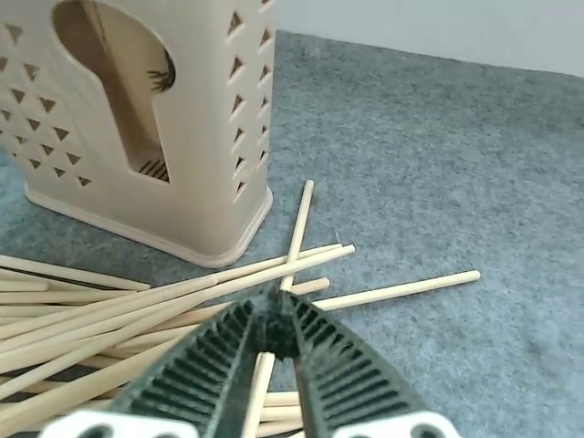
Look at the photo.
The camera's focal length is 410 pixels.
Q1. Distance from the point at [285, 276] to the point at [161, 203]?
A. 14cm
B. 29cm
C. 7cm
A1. C

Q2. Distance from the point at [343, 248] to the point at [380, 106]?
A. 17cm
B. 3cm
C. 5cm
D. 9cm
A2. A

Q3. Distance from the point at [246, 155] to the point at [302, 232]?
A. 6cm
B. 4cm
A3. A

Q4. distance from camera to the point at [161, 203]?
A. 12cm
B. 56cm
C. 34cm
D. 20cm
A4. D

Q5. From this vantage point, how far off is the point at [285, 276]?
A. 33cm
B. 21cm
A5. B

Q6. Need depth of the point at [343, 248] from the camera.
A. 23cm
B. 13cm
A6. A

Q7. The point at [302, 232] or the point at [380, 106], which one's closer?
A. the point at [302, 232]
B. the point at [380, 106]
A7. A

